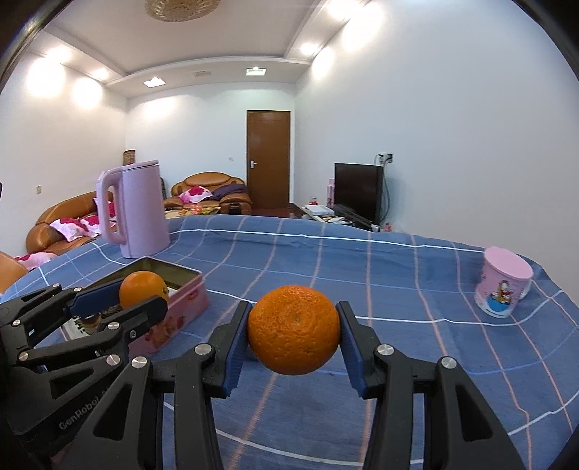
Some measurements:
Input: How distant is the spot at pixel (140, 161) from the tin at (181, 300)? A rough figure will do.
Output: 4.7m
Input: How distant is the spot at pixel (291, 176) from the spot at pixel (306, 108)? A rough figure will do.
Output: 1.5m
Input: How distant is the spot at pixel (366, 140) from the spot at pixel (239, 155)? A rough figure will do.
Output: 2.9m
Input: How distant is the spot at pixel (314, 131) from the spot at pixel (308, 68)? A rough figure will do.
Output: 1.3m
Input: Which sits further from the lens, the tin at (181, 300) or the spot at pixel (306, 108)?
Output: the spot at pixel (306, 108)
Input: Please verify whether the lens is less than 6m from the spot at pixel (291, 176).
Output: yes
Input: Report the depth value at the spot at pixel (239, 155). A rough figure will do.
Output: 3.9m
